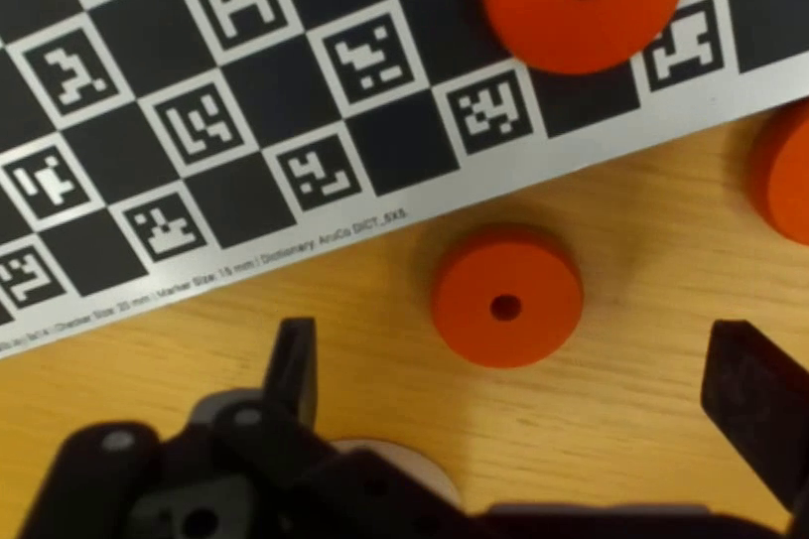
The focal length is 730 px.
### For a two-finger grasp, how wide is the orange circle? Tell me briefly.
It's about 36 mm across.

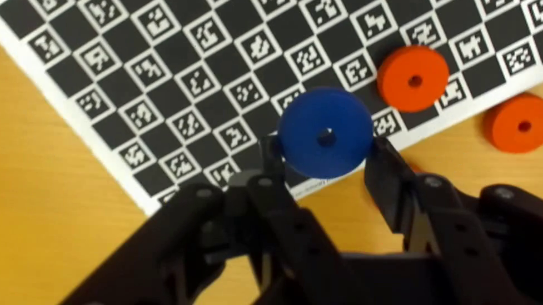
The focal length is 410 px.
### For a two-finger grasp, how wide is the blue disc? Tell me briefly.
It's about 38 mm across.

